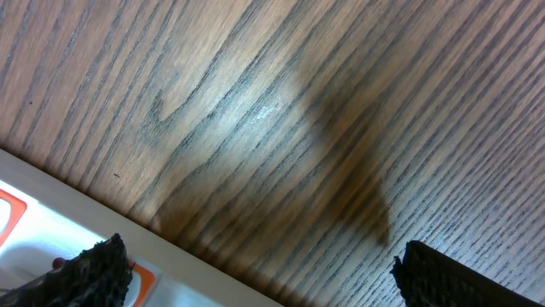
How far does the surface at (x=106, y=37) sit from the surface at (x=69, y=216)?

69 mm

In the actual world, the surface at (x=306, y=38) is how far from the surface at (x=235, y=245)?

85 mm

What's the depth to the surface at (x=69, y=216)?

102 mm

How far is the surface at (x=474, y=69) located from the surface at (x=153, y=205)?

132 mm

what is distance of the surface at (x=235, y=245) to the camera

115 mm

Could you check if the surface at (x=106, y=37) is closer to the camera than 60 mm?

No

